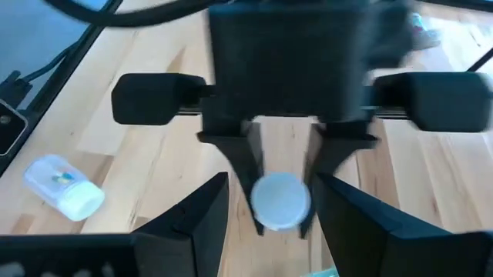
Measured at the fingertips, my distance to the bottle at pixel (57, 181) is 20.9 cm.
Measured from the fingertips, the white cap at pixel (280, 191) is 2.5 cm away.
